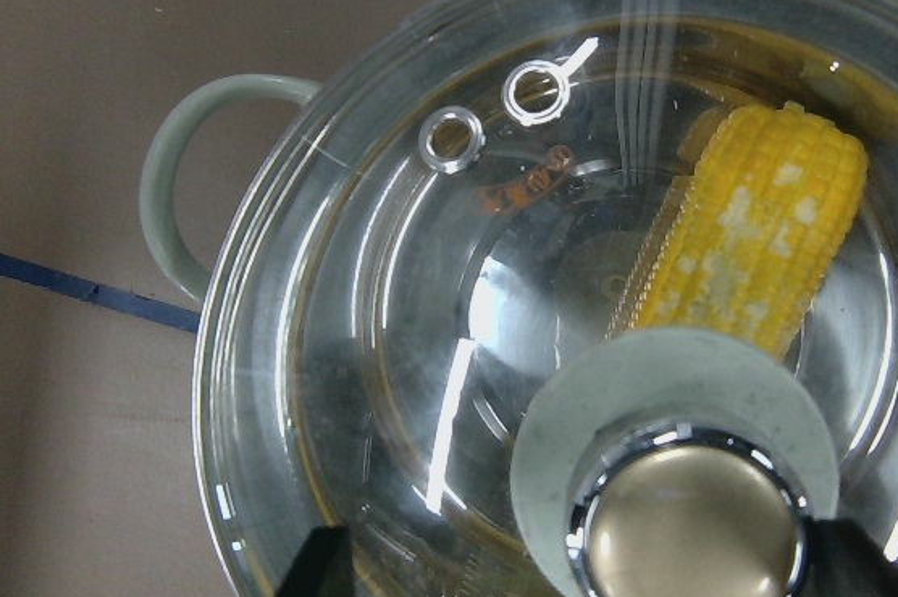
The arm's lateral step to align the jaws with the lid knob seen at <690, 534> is 1.9 centimetres right.
